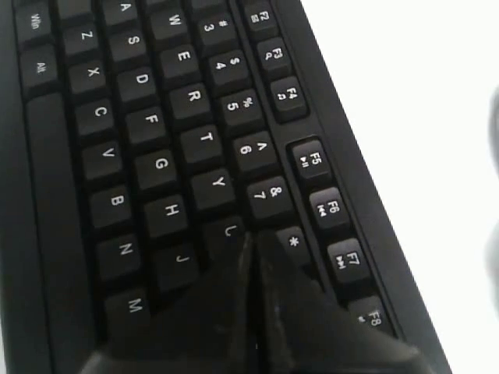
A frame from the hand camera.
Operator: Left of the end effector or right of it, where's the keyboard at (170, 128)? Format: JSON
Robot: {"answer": "left"}
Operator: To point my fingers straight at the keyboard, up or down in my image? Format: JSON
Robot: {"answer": "up"}
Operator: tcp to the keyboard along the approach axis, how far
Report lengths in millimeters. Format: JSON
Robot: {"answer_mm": 48}
